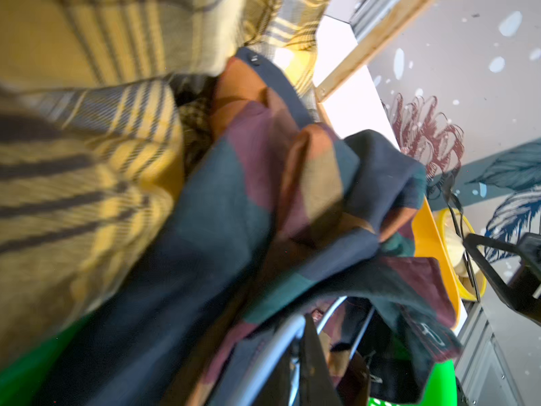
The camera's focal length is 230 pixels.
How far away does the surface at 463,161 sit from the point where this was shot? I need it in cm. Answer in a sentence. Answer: Along the camera's viewing axis, the surface at 463,161 is 48.2 centimetres out.
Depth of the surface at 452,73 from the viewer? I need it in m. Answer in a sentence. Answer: The distance between the lens and the surface at 452,73 is 0.461 metres.
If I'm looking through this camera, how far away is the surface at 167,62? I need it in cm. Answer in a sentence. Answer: The estimated depth of the surface at 167,62 from the camera is 11.2 centimetres.
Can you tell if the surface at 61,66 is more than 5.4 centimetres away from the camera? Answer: yep
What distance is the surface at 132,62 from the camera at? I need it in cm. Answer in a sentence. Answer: The camera sees the surface at 132,62 at a depth of 10.5 centimetres.
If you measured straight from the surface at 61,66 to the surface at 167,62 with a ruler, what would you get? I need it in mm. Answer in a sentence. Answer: In the real scene, the surface at 61,66 and the surface at 167,62 are separated by 39 millimetres, point to point.
